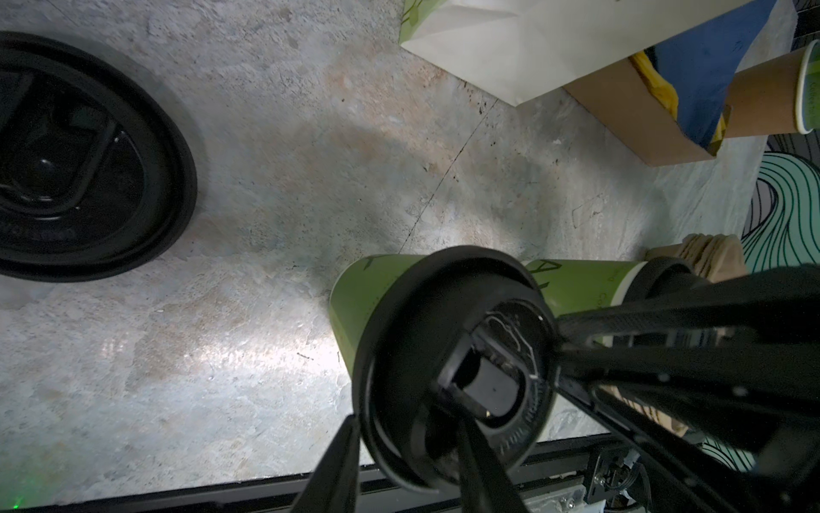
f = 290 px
Q: Distance of the loose black lid at (x=80, y=155) from the gripper fingertips? Tell me briefly.
A: 0.16 metres from the fingertips.
